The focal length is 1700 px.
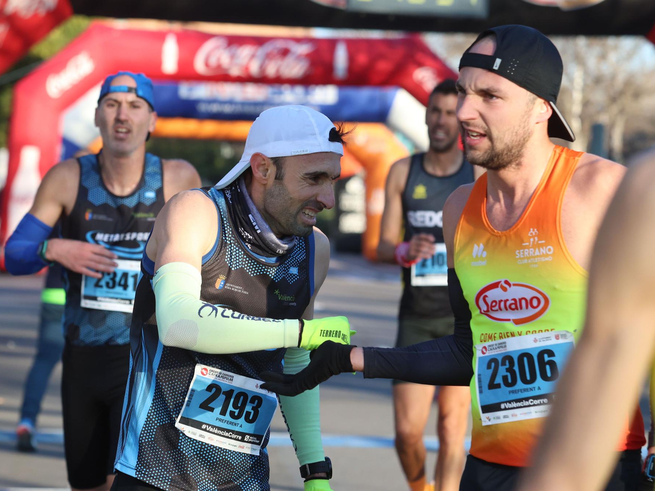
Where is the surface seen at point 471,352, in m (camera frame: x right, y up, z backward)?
(0.43, -0.32, -5.02)

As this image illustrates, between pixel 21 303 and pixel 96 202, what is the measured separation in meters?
19.3

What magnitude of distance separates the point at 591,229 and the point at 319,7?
12398mm

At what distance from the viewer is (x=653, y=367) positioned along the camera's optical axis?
6.98 ft

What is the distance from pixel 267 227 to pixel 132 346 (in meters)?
0.55

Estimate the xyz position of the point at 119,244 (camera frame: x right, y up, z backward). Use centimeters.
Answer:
(-94, 1, -769)

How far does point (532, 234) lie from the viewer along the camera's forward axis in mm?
4662

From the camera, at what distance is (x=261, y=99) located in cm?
3722

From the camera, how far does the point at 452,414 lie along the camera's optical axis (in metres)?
9.02

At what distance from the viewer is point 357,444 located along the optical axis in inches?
463

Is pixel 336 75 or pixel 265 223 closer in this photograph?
pixel 265 223

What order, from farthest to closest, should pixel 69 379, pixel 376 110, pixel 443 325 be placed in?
pixel 376 110 > pixel 443 325 > pixel 69 379

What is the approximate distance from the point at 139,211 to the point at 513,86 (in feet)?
10.4

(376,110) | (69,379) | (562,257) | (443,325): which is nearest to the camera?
(562,257)

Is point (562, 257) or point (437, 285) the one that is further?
point (437, 285)

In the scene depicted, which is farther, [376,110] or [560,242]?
[376,110]

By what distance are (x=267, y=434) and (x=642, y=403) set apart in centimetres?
932

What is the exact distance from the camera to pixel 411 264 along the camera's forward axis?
384 inches

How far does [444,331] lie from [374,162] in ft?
118

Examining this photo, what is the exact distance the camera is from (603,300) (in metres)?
1.90

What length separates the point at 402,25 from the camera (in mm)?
17279

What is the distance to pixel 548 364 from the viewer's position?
455 centimetres

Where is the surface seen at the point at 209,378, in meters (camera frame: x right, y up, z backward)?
(-0.33, -0.37, -4.74)
